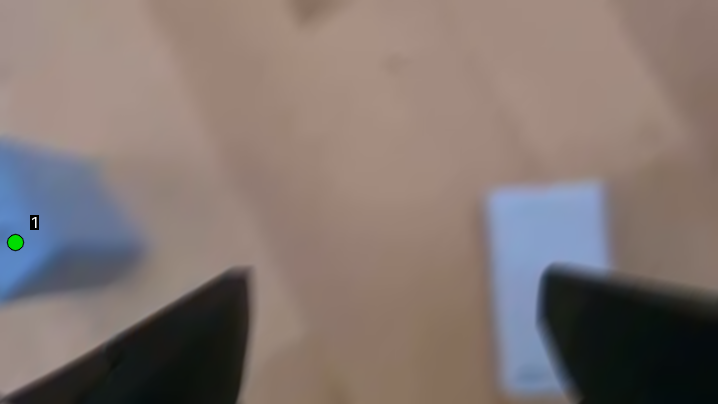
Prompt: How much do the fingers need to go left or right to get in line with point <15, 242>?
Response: Left by 4.0 inches

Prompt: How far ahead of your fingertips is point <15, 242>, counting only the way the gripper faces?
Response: 1.8 inches

